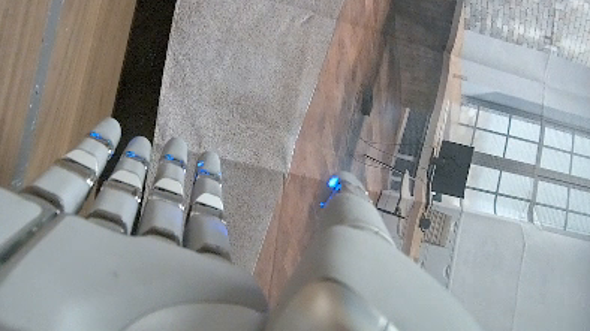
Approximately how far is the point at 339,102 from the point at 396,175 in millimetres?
134

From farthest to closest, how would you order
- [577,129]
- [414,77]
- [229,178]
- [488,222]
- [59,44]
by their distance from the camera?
[577,129] > [488,222] > [414,77] > [229,178] > [59,44]

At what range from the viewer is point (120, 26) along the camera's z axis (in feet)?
1.26

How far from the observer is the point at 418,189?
21.82 inches

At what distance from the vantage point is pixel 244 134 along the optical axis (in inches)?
18.09

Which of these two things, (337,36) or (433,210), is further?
(433,210)

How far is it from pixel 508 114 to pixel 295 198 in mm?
367

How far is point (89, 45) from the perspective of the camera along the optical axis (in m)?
0.29

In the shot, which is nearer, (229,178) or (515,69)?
(229,178)

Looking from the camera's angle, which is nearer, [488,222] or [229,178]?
[229,178]

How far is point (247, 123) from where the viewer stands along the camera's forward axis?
461mm

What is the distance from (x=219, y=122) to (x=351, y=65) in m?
0.21

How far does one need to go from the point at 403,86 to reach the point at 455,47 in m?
0.11

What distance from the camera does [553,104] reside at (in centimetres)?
63.7

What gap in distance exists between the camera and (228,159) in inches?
17.70

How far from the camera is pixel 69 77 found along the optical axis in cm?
25.4

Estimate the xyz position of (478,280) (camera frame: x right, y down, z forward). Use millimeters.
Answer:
(269, 163, 591)

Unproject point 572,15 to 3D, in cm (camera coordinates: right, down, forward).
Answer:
(43.5, -22.7, 65.0)

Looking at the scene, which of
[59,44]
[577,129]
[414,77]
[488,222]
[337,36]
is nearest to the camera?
[59,44]

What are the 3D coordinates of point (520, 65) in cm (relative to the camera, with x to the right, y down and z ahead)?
(34.3, -14.8, 61.5)

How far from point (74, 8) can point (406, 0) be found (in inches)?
18.64

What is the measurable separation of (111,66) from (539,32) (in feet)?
2.18

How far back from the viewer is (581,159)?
65.6 centimetres
